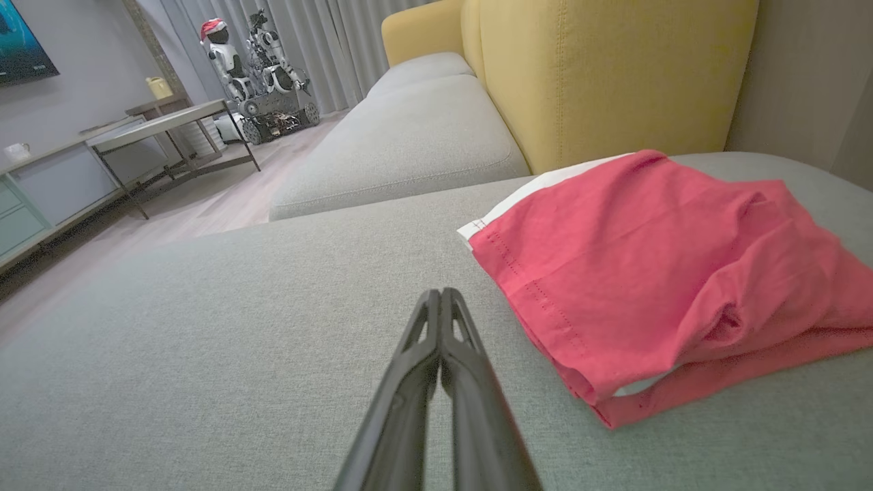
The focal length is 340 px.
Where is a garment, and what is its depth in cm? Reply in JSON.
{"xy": [680, 285], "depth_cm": 18.0}
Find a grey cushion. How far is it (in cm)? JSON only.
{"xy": [189, 382], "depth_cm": 27.3}
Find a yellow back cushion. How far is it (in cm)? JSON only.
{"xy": [614, 80], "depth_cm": 48.9}
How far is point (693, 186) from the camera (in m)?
0.21
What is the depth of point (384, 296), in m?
0.30
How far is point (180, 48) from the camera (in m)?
3.10
